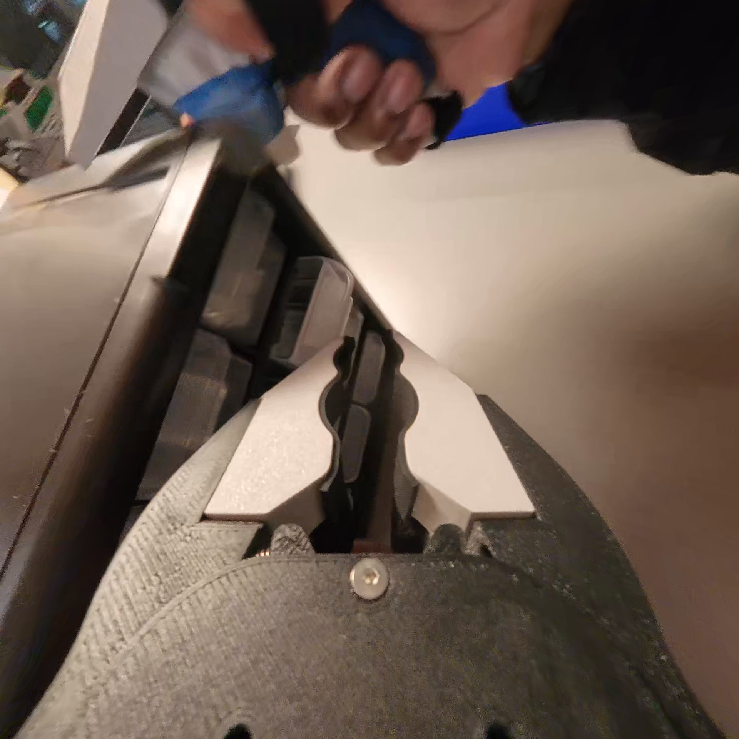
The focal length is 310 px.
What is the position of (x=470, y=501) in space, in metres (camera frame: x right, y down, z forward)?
(0.022, 0.028, 0.066)

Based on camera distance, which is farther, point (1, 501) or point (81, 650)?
point (1, 501)

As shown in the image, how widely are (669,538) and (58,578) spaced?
28.6 cm

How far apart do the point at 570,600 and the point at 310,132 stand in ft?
1.824

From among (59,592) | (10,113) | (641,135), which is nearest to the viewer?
(59,592)

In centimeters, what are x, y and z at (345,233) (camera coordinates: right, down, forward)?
(-2.8, -15.8, 36.1)

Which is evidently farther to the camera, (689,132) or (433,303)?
(433,303)

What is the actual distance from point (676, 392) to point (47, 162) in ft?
6.163

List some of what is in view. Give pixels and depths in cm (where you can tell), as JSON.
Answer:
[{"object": "black drawer cabinet", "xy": [80, 320], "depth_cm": 9.7}, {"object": "pale table", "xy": [519, 280], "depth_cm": 27.0}, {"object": "clear drawer handle", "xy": [370, 372]}]

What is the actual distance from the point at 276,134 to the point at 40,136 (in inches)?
77.72

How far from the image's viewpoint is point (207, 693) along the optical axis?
0.040 metres

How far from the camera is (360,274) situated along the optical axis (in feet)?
1.100

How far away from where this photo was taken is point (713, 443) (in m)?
0.194

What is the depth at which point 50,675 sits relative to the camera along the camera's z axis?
7.3cm

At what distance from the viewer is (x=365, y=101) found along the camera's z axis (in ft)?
0.453

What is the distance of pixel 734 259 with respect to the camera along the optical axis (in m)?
0.217

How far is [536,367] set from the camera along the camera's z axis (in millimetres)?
244

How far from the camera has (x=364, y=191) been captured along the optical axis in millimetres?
370
